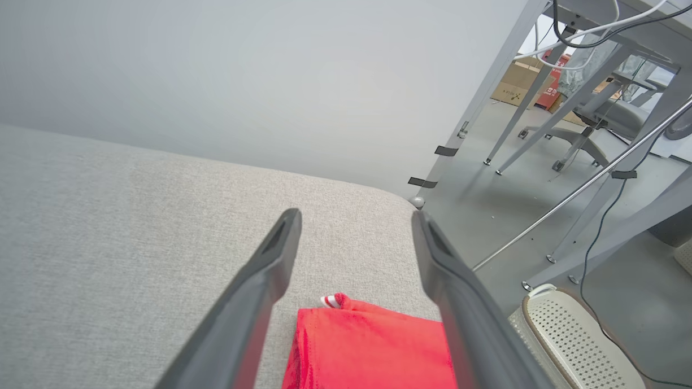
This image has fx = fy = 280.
Input: what's the real distance the white perforated basket near (x=573, y=339) to pixel (x=132, y=15)
Tell me briefly.
Output: Straight line: 114.8 cm.
Input: Could you figure out which of pixel (x=179, y=275) and the white perforated basket near (x=573, y=339) is farther away? Tell me briefly.
Output: The white perforated basket near (x=573, y=339), by depth.
Input: Estimate the camera's range to pixel (x=132, y=15). Tell me briefly.
Output: Approximately 43.5 cm.
